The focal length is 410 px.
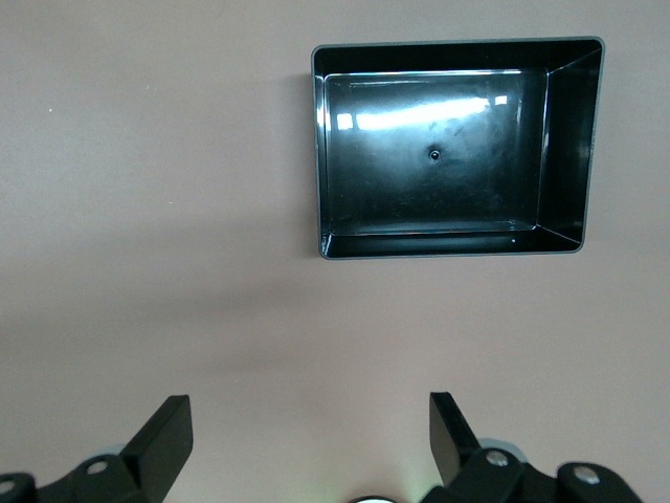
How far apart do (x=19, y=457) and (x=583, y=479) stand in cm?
88.5

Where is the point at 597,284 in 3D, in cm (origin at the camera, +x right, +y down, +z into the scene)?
(38.6, 4.7, 59.7)

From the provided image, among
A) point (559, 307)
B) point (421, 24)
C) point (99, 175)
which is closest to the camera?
point (421, 24)

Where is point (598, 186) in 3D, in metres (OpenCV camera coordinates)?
(0.367, -0.094, 0.565)

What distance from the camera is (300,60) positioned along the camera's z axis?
1.742ft

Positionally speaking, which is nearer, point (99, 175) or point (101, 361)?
point (99, 175)

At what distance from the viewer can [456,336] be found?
61.8 centimetres

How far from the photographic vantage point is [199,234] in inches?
23.13

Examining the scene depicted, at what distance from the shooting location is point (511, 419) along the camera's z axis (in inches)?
25.59

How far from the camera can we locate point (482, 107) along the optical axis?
0.542 meters

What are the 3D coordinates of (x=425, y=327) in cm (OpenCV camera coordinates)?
(13.4, 11.3, 61.6)

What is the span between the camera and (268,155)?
560 millimetres

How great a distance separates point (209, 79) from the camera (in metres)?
0.538

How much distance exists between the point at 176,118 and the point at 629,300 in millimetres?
707

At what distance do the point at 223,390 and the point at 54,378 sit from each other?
27.2 centimetres

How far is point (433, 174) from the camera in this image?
0.564m

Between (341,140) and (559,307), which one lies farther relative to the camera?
(559,307)

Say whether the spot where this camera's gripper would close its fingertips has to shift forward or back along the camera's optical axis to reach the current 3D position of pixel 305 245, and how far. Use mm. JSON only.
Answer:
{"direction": "forward", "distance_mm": 426}

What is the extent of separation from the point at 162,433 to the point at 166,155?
0.511 metres

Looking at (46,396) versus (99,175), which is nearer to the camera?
(99,175)

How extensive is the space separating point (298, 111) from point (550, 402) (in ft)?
1.937

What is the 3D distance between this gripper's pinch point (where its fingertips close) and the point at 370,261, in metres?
0.436

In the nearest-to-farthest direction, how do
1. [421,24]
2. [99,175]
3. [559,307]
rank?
[421,24]
[99,175]
[559,307]

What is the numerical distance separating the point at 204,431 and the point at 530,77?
72.0 cm

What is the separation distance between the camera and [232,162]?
1.848ft

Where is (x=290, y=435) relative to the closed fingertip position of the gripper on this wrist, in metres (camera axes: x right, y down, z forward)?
(-0.067, 0.240, 0.499)

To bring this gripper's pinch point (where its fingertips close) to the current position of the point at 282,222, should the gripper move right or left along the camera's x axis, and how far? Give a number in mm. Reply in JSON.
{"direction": "left", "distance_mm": 69}
